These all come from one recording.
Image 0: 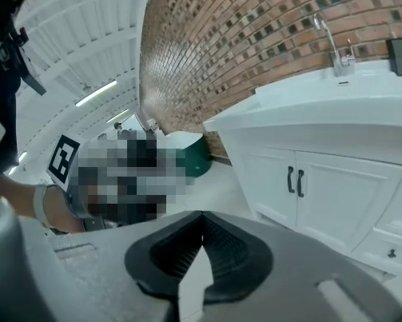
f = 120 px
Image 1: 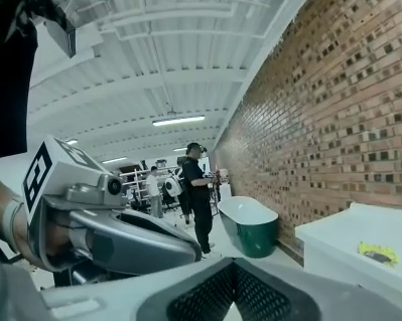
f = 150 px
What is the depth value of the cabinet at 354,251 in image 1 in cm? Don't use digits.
Twenty-eight centimetres.

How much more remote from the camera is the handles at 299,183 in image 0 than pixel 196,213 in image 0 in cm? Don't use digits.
Twenty-three centimetres.

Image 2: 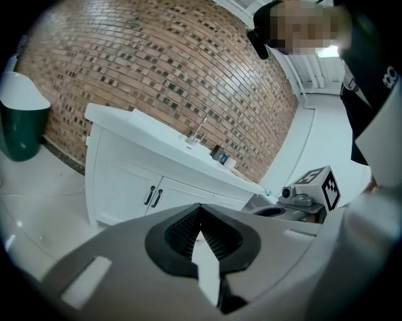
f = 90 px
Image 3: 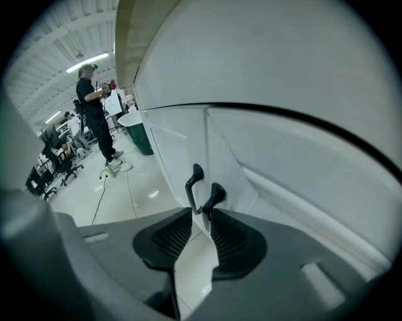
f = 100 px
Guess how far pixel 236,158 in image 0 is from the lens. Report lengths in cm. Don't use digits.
Fifty-six centimetres.

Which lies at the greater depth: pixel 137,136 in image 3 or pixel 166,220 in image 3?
Pixel 137,136 in image 3.

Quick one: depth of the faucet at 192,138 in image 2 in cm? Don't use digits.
Seventy-six centimetres.

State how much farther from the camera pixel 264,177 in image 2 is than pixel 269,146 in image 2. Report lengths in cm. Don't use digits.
Eighteen centimetres.

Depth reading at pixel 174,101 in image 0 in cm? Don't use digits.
One hundred eighty-five centimetres.

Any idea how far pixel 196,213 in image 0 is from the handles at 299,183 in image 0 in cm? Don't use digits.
Forty centimetres.

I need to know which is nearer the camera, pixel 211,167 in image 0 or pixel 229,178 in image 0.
Pixel 229,178 in image 0.

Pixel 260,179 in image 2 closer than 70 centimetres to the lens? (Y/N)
N.

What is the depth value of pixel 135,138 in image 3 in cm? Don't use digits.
One hundred sixteen centimetres.

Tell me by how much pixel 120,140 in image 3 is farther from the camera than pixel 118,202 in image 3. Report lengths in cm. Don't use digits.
One hundred thirty-eight centimetres.

